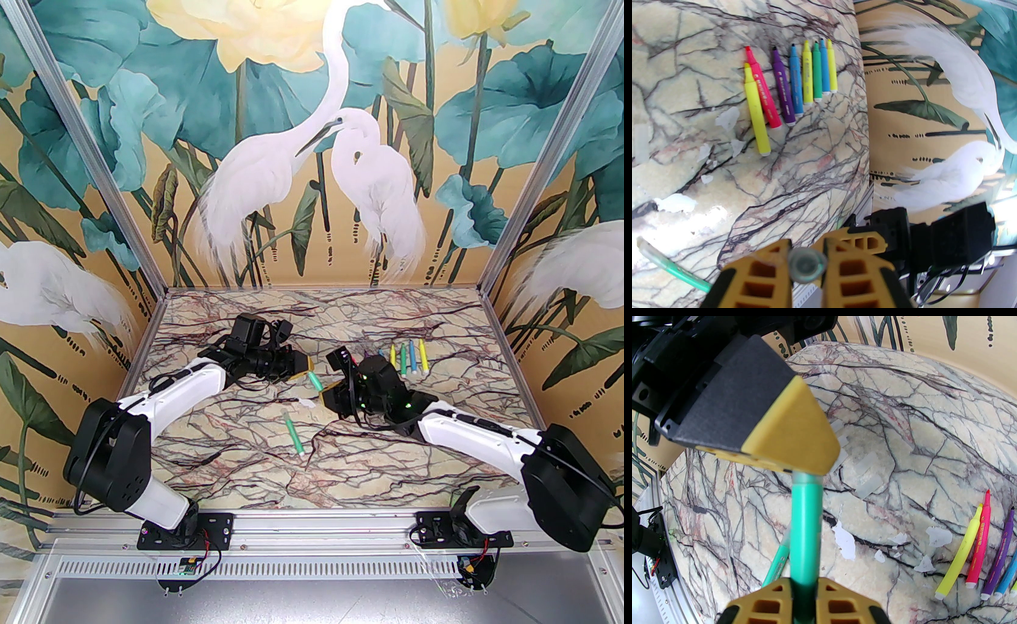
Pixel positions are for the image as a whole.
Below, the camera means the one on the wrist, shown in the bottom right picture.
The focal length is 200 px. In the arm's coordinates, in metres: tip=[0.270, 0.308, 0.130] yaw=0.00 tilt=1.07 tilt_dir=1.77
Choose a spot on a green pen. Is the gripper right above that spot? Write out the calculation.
Green pen: pixel (806, 520)
Going straight down, the gripper lands at: (810, 571)
Error right in the picture ≈ 0.005 m
Error up in the picture ≈ 0.020 m
Picture right, in the arm's axes = (cos(yaw), sin(yaw)) = (cos(0.00), sin(0.00)) = (1.000, 0.000)
Picture up, in the arm's axes = (-sin(yaw), cos(yaw)) = (0.000, 1.000)
Move = error right * picture right + error up * picture up = 0.005 * (1.000, 0.000) + 0.020 * (0.000, 1.000) = (0.005, 0.020) m
Goal = tip + move = (0.270, 0.308) + (0.005, 0.020) = (0.275, 0.328) m
Distance to move = sqrt(0.005^2 + 0.020^2) = 0.021 m
Lined up (within 0.02 m)? 0.021 >= 0.02, so no
